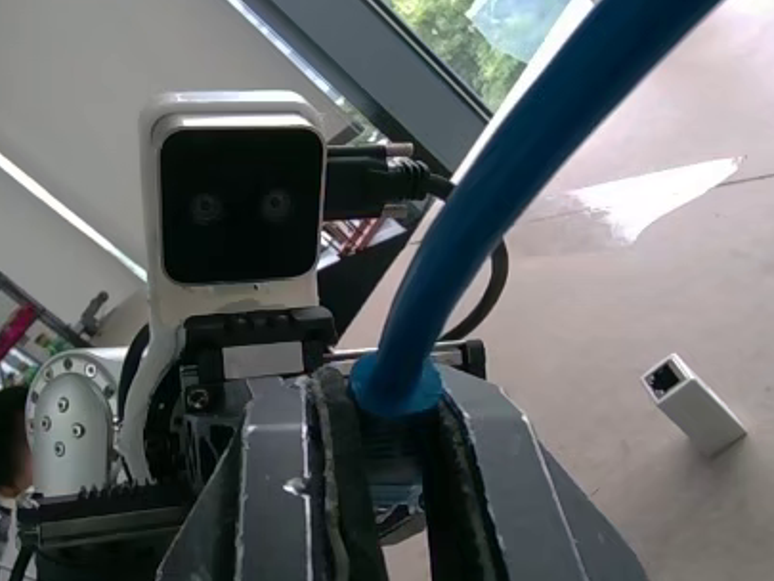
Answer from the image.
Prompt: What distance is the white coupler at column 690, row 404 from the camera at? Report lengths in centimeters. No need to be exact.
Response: 27 cm

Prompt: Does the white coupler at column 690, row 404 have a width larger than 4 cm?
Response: no

